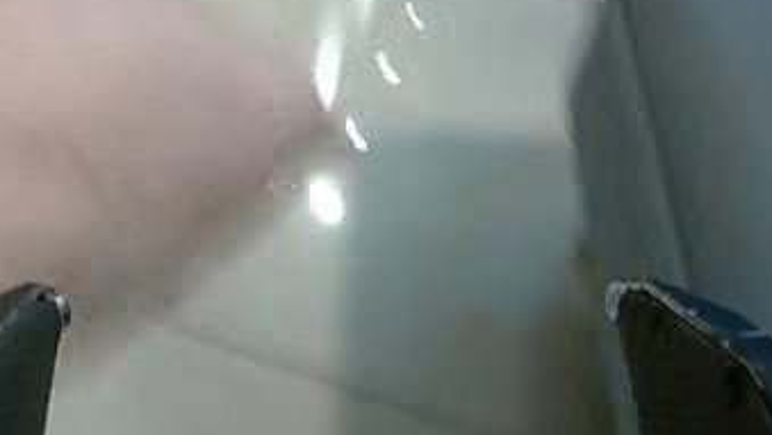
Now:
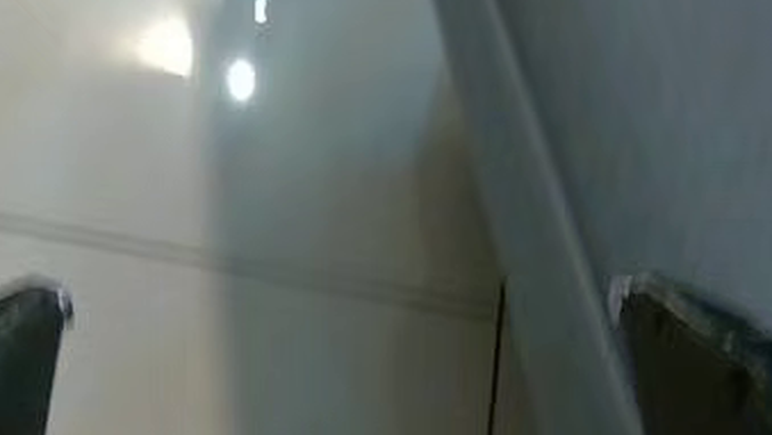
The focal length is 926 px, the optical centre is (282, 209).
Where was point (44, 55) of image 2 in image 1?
hidden
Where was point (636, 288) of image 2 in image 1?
on the gripper
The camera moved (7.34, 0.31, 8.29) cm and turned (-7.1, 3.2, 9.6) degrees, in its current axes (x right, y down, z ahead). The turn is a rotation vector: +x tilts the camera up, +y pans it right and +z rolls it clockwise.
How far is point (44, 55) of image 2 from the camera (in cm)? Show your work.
Same point in image 1: hidden, so can't triangulate
Estimated depth ≈ 80.9 cm
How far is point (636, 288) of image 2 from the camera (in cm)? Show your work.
Same point in image 1: it moves with the camera, so can't triangulate
Estimated depth ≈ 10.6 cm
